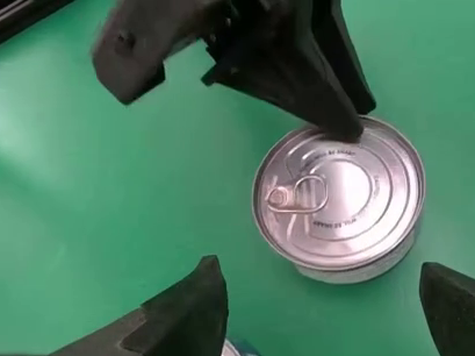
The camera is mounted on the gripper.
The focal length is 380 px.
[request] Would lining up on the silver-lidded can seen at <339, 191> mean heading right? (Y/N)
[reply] Y
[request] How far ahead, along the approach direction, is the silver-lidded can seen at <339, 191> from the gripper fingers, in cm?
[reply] Looks like 7.5 cm.
